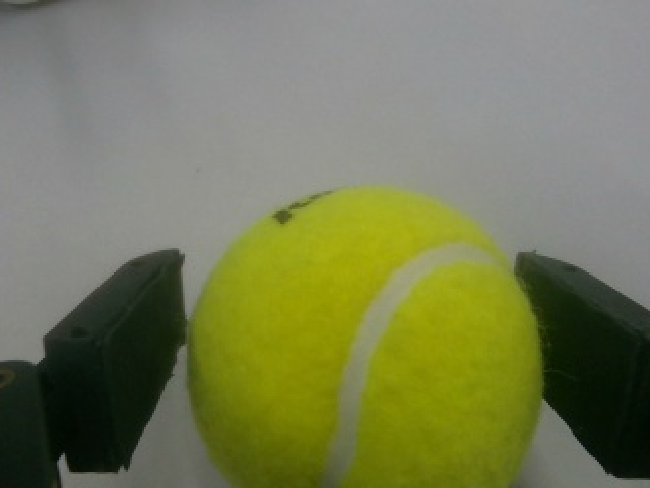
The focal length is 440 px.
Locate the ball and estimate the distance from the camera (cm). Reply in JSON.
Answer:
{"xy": [366, 344], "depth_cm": 6.2}

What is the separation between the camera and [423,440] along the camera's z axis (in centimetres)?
6.2

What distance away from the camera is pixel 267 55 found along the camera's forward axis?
19.4 centimetres

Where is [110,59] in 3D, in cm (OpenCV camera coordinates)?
(-9.8, -8.4, 19.6)

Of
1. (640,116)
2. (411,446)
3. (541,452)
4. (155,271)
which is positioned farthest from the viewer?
(640,116)

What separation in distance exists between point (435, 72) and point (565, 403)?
14.5 centimetres

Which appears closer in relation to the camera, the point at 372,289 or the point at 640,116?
the point at 372,289

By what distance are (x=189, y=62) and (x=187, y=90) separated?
0.060 ft

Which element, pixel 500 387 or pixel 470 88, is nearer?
pixel 500 387

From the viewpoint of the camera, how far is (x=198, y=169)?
16.2 cm

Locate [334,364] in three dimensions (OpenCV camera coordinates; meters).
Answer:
(0.001, 0.017, 0.062)

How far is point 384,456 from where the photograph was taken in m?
0.06

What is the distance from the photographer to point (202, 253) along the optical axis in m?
0.14

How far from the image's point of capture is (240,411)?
6.5 centimetres

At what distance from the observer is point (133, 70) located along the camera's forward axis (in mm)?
192

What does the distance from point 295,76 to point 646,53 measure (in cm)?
14.5

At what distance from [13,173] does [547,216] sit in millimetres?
195

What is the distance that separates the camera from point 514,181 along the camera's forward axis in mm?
156
